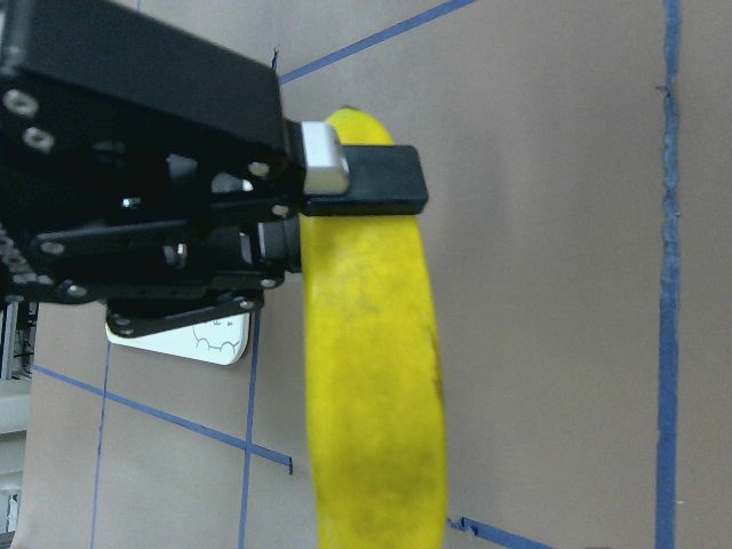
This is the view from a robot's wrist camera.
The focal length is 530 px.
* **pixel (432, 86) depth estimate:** 0.430 metres
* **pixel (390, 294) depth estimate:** 0.152 metres
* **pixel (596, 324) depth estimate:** 0.324 metres
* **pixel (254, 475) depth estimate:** 0.548 metres
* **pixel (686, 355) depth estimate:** 0.290 metres
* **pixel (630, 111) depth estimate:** 0.321 metres
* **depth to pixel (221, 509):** 0.585 metres
